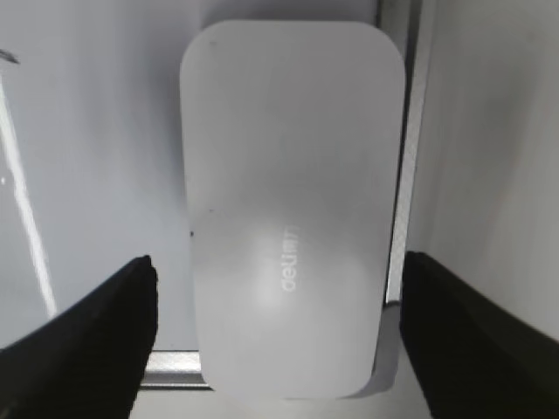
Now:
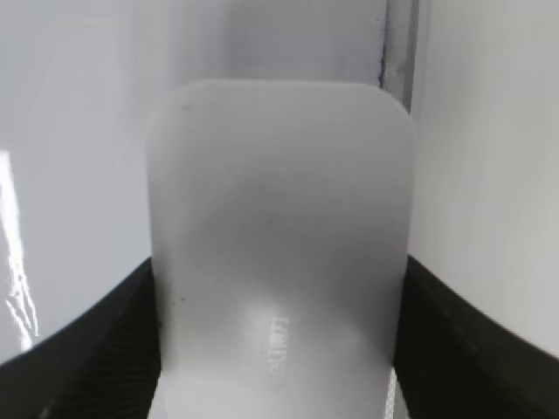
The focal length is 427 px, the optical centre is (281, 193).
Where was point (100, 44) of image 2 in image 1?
out of view
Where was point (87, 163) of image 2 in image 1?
out of view
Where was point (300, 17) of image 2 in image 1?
out of view
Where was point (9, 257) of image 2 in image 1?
out of view
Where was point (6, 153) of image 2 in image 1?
out of view
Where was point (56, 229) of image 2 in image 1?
out of view
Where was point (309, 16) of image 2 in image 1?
out of view
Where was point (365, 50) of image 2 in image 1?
out of view
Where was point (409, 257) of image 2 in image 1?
on the gripper
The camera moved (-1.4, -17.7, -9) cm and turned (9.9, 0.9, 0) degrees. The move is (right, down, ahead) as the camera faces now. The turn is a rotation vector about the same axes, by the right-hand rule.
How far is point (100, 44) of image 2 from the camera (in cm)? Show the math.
In image 1: out of view, so can't triangulate
Depth ~ 19.6 cm
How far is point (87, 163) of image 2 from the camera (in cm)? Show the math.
In image 1: out of view, so can't triangulate
Depth ~ 20.7 cm
